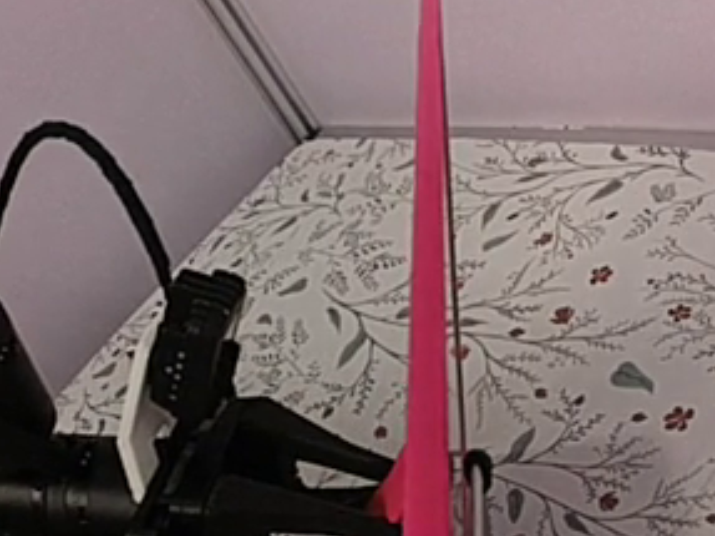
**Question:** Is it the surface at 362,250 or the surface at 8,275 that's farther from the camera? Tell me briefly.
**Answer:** I think the surface at 8,275.

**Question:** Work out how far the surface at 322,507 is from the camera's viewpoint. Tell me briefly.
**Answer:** Estimated at 12.5 in.

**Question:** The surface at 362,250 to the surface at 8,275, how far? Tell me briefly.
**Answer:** They're about 15.6 in apart.

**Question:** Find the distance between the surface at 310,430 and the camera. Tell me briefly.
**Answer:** Roughly 13.7 in.

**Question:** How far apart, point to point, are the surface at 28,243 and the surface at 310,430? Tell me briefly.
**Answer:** Looks like 24.4 in.

